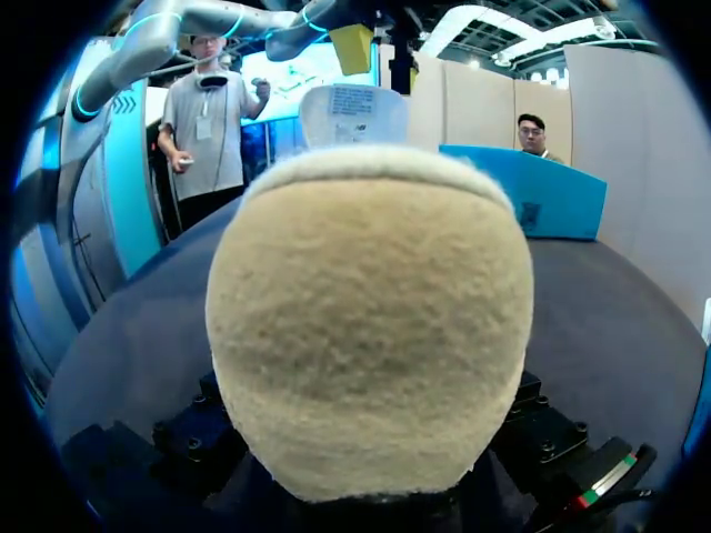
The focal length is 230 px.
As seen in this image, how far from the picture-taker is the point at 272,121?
57.31 inches

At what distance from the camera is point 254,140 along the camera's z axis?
163.2 cm

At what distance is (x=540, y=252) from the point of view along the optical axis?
0.930ft

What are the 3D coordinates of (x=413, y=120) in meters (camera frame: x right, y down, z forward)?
(0.370, -1.323, 1.693)

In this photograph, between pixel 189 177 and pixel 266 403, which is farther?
pixel 189 177

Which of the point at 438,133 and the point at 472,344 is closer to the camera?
the point at 472,344

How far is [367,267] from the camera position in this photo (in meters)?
0.04

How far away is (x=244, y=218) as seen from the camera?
0.04 metres

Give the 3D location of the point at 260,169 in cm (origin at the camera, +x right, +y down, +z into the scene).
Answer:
(-100.0, -94.0, 180.1)

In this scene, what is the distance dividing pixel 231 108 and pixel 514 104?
2552 mm

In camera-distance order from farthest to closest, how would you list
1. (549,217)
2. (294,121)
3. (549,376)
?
(294,121) > (549,217) > (549,376)

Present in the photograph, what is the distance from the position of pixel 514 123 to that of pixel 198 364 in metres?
2.83

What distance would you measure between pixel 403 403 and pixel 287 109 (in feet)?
6.35

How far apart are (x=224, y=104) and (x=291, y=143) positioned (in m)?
1.01

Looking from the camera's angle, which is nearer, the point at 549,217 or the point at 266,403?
the point at 266,403

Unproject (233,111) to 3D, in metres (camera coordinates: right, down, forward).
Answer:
(-0.686, -0.809, 0.810)

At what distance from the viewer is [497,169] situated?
33.2 centimetres

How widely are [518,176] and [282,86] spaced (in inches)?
71.32

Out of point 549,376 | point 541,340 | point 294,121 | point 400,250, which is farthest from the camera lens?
point 294,121

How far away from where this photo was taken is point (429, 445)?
0.04 m

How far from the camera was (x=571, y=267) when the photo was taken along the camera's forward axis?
0.24 meters

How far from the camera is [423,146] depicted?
1845mm

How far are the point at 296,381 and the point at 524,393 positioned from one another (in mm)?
74
